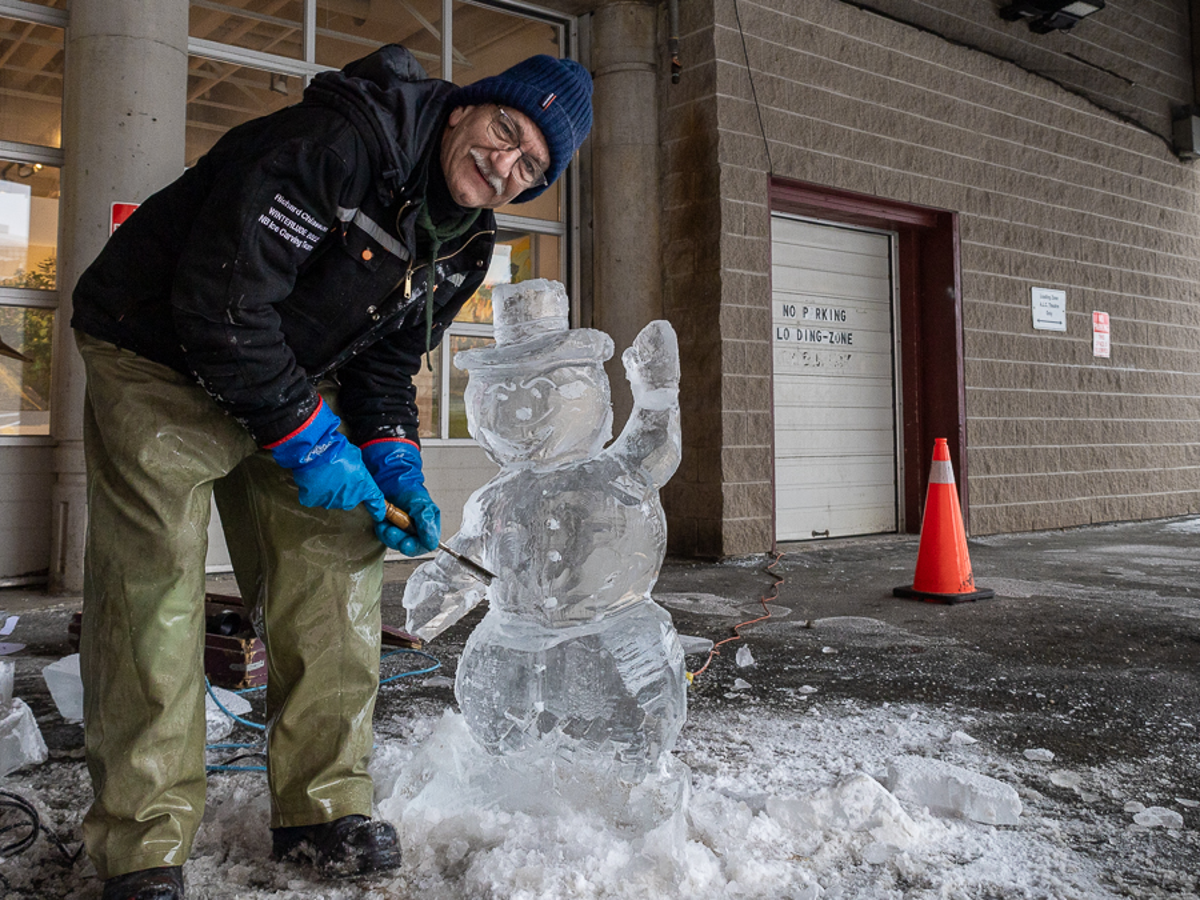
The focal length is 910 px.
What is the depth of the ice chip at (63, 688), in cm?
260.7
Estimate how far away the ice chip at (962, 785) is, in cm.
197.1
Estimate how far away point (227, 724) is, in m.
2.531
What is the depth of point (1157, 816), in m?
1.909
